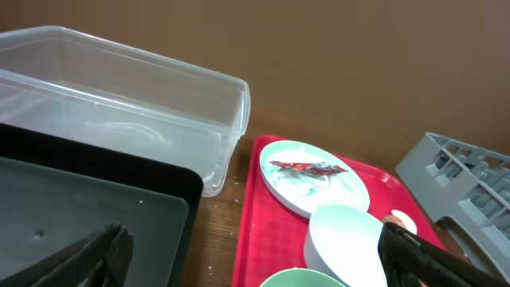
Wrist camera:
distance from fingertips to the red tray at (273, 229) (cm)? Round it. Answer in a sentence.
Measured at the fingertips, my distance to the red tray is 24 cm.

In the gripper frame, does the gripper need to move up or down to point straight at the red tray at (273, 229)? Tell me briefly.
You'd move down.

